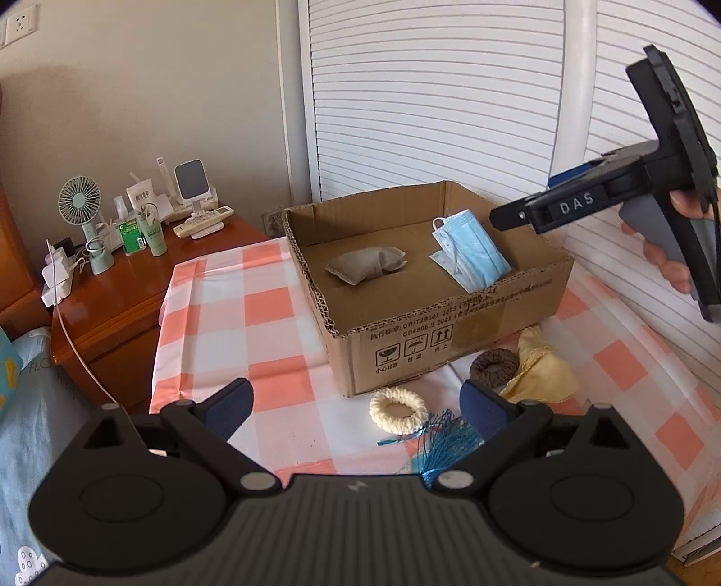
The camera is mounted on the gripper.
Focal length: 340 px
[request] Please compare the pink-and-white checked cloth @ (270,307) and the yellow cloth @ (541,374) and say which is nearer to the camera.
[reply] Between the yellow cloth @ (541,374) and the pink-and-white checked cloth @ (270,307), the nearer to the camera turns out to be the yellow cloth.
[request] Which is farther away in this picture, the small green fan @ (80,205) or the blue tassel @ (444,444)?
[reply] Given the small green fan @ (80,205) and the blue tassel @ (444,444), the farther one from the lens is the small green fan.
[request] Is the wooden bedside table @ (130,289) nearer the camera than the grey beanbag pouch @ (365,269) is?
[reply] No
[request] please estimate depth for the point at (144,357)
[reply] In this image, the depth of the point at (144,357) is roughly 52.3 centimeters.
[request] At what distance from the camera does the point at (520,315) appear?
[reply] The range from the camera to the point at (520,315) is 29.9 centimeters.
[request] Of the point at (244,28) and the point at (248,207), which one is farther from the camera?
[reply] Out of the point at (248,207) and the point at (244,28), the one further from the camera is the point at (248,207).
